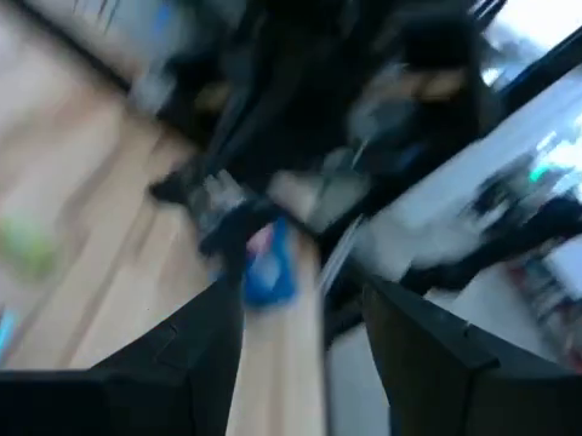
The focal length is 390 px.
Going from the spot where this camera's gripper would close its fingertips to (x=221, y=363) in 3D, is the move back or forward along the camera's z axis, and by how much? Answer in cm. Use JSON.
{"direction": "back", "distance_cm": 3.1}

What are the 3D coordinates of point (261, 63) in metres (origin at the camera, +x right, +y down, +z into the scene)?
(-0.015, -0.075, 0.191)

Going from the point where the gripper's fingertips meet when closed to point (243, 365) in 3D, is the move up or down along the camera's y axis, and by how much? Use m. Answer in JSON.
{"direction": "down", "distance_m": 0.173}

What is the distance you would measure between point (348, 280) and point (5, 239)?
0.71m

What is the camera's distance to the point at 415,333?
76mm

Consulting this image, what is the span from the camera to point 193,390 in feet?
0.20

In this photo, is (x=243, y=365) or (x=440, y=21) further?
(x=243, y=365)

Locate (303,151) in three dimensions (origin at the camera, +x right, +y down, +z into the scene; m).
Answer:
(0.006, -0.031, 0.185)

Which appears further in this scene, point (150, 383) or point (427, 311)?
point (427, 311)

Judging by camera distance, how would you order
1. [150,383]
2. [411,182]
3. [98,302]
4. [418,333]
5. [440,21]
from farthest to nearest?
[411,182] → [98,302] → [440,21] → [418,333] → [150,383]

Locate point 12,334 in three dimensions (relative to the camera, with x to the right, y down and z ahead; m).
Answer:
(-0.247, 0.104, 0.332)

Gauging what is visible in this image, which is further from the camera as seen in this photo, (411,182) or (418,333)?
(411,182)

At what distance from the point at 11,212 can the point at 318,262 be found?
60.7 cm

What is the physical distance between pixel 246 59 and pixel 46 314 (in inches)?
12.74

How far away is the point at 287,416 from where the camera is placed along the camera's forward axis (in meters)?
0.51

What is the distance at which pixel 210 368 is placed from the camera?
70 mm

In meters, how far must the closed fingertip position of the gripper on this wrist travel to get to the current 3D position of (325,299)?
0.71

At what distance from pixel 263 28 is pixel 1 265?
0.35m

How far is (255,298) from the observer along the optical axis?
58.6 cm

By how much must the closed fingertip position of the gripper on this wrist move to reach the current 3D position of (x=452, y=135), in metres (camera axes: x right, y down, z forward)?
(0.061, -0.053, 0.052)

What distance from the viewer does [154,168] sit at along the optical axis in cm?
64.7

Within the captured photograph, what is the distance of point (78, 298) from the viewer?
398 millimetres

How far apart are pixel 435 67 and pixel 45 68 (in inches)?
26.00

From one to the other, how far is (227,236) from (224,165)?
34mm

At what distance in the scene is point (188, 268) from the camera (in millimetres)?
551

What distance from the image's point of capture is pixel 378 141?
0.18 meters

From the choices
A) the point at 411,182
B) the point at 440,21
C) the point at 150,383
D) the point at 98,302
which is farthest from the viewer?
the point at 411,182
